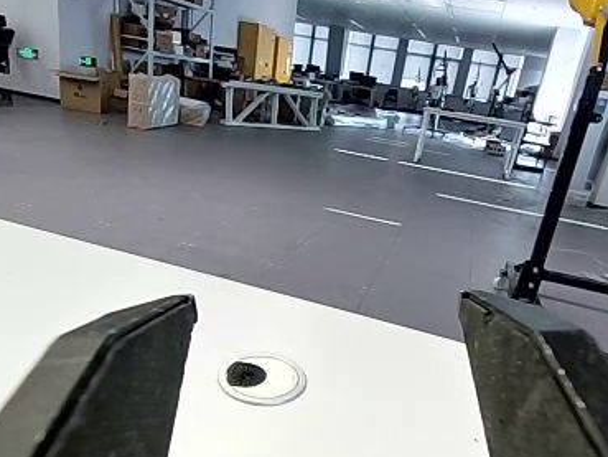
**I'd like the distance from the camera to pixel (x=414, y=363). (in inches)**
14.4in

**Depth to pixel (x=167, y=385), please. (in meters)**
0.086m

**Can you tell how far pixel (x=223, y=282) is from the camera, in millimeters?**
460mm

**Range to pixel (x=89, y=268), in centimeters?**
45.6cm

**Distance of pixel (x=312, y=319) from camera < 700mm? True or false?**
True

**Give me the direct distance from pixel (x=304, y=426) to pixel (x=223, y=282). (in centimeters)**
20.2cm

